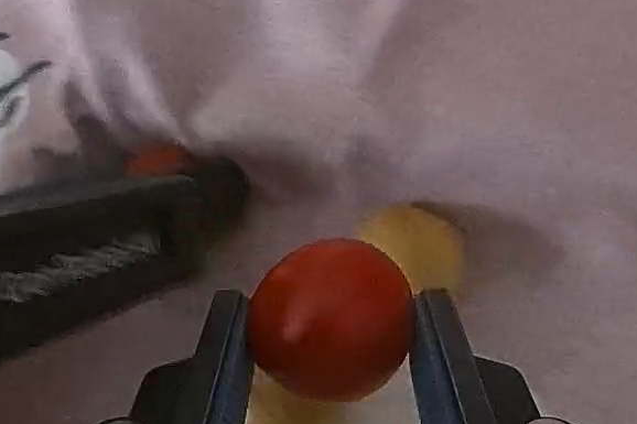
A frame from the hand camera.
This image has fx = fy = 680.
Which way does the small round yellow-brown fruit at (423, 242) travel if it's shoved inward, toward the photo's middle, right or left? Left
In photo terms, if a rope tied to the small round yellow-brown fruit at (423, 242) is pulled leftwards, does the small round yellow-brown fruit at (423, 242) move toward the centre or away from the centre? Toward the centre
